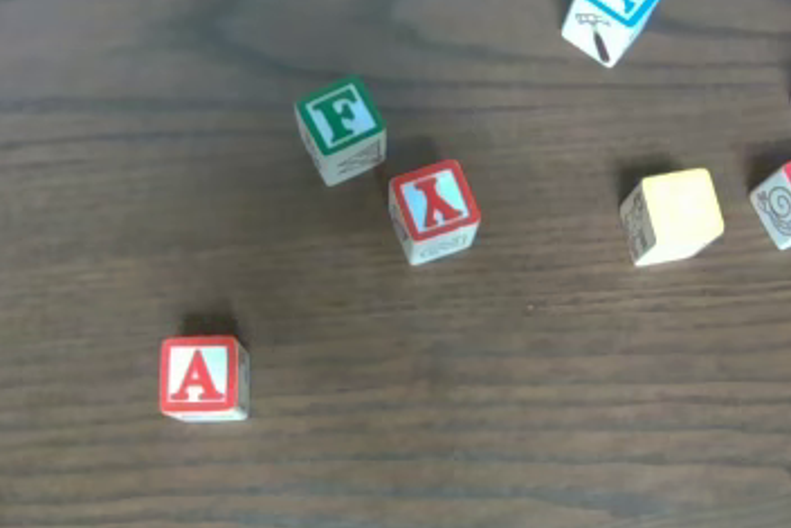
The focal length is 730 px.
How wide must the gripper open to fit around the green-faced cube seen at <340, 117> in mm?
=> 34 millimetres
What width must the gripper clear to close on the red-lettered cube seen at <205, 374> in mm?
=> 34 millimetres
What's the distance from my viewpoint to the red-lettered cube seen at <205, 374> in mm?
=> 285 millimetres
